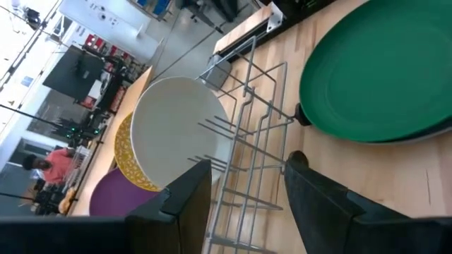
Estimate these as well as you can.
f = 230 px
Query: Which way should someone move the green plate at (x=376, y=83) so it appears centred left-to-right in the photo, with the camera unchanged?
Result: left
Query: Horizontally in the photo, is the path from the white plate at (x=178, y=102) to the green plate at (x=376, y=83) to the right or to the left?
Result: right
